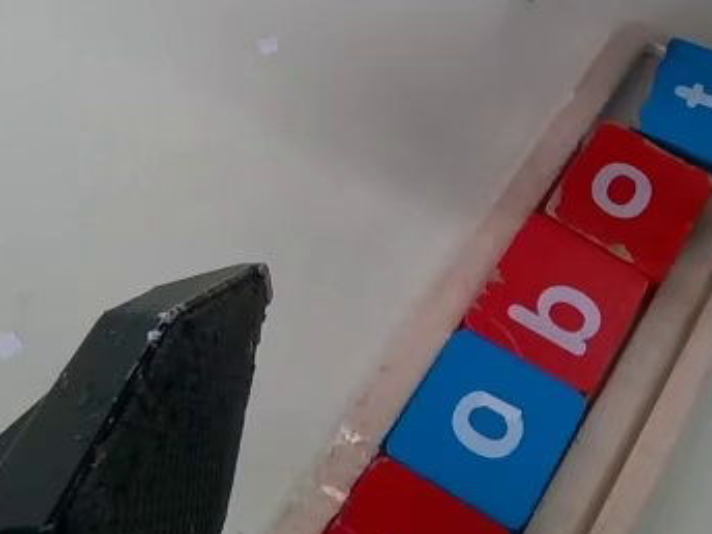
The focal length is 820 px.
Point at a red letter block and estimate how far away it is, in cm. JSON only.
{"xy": [630, 195], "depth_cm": 18.5}
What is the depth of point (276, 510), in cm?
15.4
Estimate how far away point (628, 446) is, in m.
0.165
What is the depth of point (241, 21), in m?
0.205
